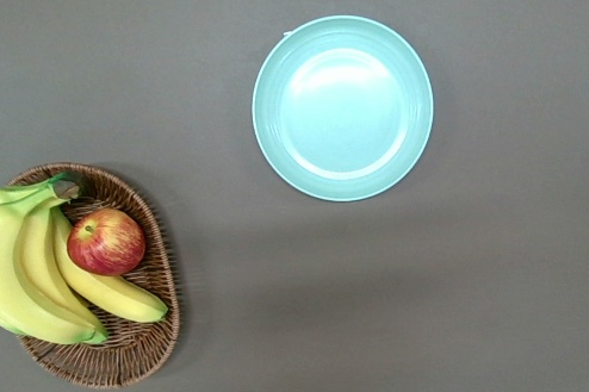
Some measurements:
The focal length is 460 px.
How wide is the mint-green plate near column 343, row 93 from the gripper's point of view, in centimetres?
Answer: 19.6 cm
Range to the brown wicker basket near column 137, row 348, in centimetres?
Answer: 58.1 cm
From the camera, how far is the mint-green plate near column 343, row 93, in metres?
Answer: 0.518 m
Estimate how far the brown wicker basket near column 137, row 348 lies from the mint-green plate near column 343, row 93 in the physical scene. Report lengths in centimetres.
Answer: 40.2 cm
